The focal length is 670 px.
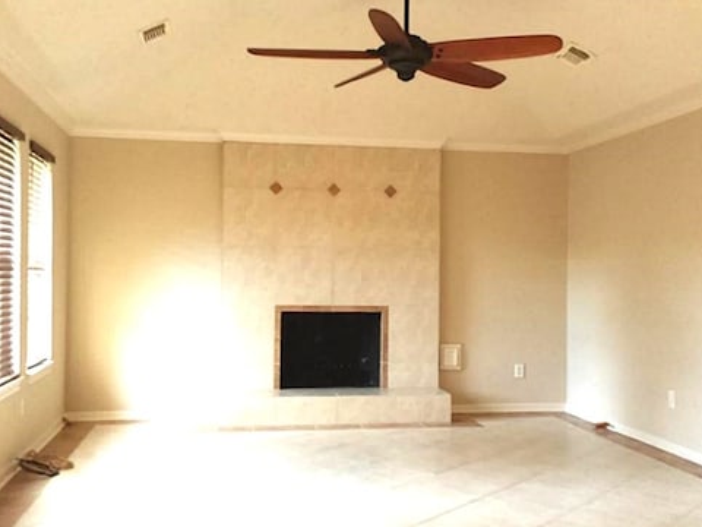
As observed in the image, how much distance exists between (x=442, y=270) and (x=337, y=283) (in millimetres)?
1011

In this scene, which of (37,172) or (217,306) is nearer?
(37,172)

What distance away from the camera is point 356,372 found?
6.07m

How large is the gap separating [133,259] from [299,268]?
55.6 inches

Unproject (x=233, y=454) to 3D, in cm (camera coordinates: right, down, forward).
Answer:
(-82, 133, 468)

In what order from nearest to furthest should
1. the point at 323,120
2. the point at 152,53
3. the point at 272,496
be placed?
the point at 272,496, the point at 152,53, the point at 323,120

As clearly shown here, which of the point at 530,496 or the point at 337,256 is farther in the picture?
the point at 337,256

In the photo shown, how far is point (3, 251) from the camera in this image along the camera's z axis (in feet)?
13.3

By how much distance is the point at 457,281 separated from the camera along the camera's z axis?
6224mm

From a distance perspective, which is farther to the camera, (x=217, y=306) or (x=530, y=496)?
(x=217, y=306)

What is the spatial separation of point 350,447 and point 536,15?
10.5ft

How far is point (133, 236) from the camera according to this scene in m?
5.77

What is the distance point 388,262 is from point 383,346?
750mm

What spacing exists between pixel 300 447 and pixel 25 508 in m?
1.90

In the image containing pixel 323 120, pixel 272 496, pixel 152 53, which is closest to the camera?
pixel 272 496

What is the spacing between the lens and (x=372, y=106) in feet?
18.3

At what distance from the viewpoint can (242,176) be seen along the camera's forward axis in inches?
230

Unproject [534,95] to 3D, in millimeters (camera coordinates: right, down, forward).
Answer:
(1476, -1346, 5365)

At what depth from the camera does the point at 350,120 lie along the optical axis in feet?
18.8

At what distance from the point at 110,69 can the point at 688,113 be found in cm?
403

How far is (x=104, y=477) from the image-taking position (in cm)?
413

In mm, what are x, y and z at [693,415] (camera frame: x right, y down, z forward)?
(2359, 1041, 4574)

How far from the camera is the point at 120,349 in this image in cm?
574
